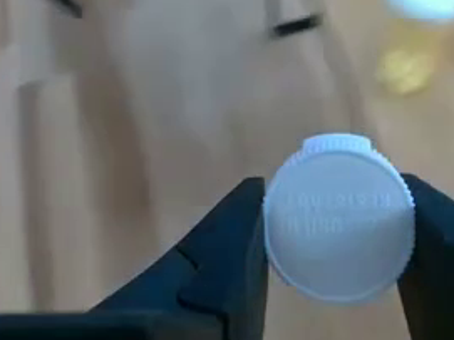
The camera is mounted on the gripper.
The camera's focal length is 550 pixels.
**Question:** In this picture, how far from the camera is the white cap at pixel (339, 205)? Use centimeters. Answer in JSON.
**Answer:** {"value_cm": 8.9}

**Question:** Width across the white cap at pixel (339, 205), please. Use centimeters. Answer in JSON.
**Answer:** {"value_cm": 2.4}

